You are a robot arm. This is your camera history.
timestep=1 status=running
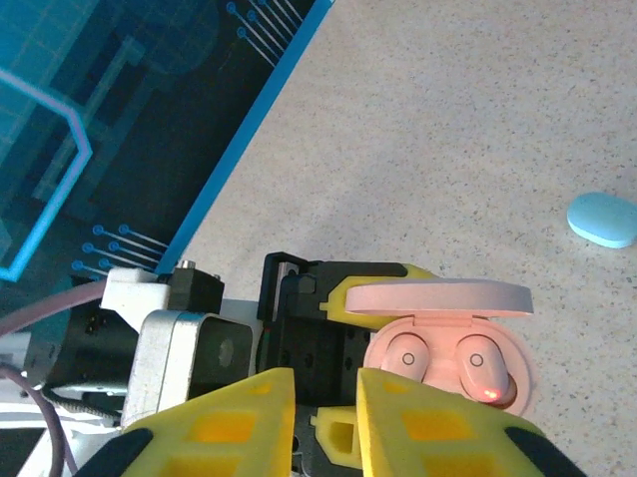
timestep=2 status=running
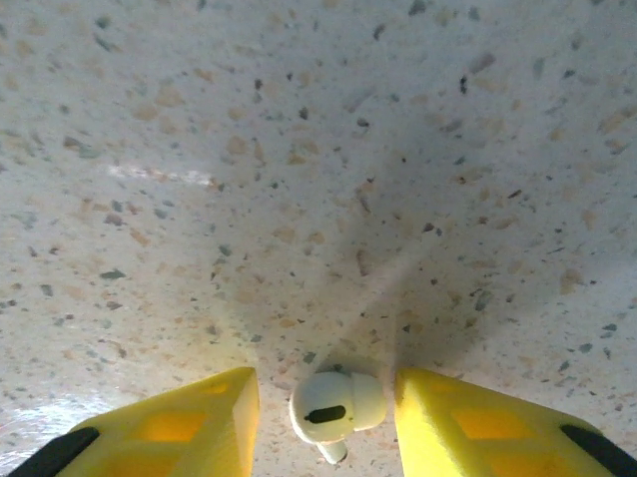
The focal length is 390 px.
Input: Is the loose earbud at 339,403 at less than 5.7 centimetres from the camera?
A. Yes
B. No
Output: B.
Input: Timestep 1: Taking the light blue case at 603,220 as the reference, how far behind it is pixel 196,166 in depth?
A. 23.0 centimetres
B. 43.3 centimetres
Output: B.
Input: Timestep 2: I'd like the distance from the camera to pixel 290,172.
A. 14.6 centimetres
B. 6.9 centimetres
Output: B.
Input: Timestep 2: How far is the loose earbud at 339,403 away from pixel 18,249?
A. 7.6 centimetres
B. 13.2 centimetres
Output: A.
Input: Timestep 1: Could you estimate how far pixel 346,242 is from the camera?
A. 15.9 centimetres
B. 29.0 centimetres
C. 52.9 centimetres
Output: C.
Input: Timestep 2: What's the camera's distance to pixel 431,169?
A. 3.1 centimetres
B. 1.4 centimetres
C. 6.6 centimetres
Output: C.
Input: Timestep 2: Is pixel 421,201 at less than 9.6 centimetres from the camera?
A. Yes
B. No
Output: A.
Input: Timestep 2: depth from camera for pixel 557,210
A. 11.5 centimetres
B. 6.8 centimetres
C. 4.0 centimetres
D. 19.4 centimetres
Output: B.
